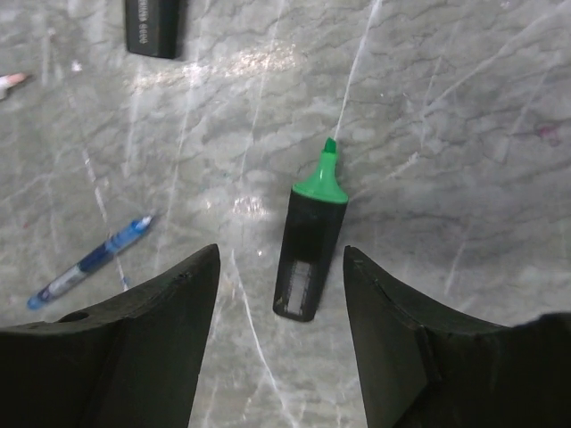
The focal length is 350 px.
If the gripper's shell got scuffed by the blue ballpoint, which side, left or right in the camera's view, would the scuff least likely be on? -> right
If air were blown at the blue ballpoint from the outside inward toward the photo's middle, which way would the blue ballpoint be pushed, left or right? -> right
